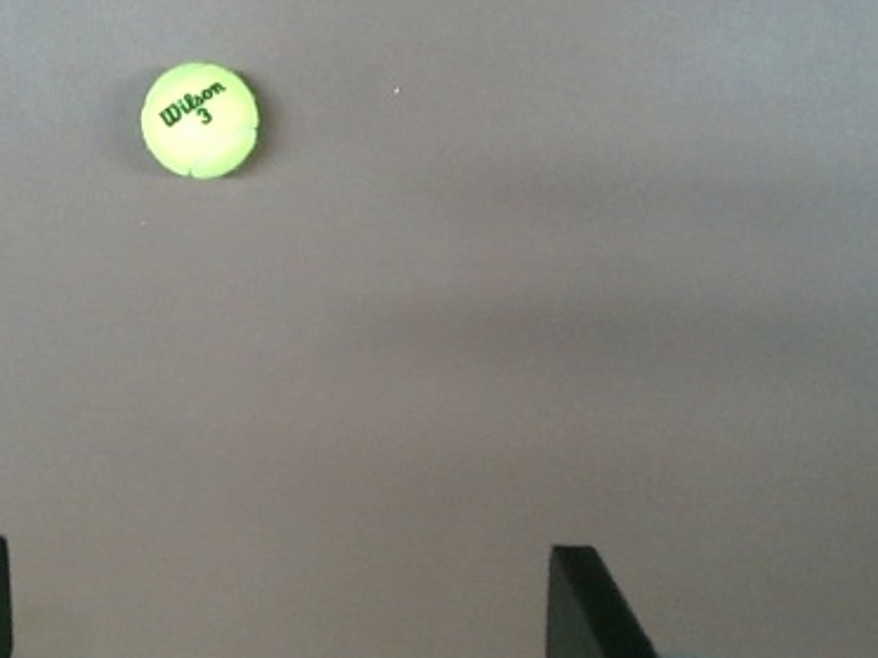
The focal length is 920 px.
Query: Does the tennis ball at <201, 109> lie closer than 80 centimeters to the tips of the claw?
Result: yes
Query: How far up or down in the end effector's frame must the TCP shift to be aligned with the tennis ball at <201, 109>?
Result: up by 11.1 centimeters
